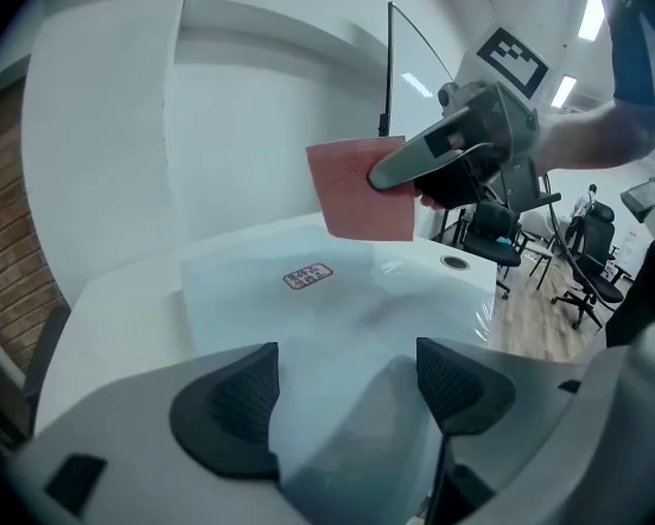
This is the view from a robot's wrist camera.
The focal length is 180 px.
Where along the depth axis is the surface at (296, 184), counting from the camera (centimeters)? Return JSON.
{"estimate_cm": 76.2}
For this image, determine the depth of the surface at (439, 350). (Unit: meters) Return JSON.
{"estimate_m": 0.059}
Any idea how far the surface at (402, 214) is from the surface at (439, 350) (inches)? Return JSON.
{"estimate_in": 5.5}
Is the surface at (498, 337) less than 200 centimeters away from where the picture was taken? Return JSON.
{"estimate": true}
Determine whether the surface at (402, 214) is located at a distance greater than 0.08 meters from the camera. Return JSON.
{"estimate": true}
